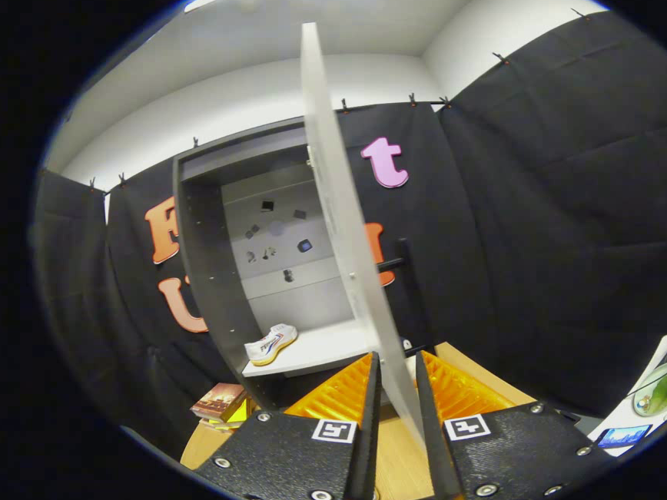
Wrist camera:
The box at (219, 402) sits 314 millimetres from the camera.
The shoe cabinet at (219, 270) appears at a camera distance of 317 millimetres.
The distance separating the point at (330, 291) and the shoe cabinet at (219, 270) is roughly 171 millimetres.
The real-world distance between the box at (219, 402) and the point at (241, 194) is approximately 392 millimetres.
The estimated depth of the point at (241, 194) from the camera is 383 millimetres.
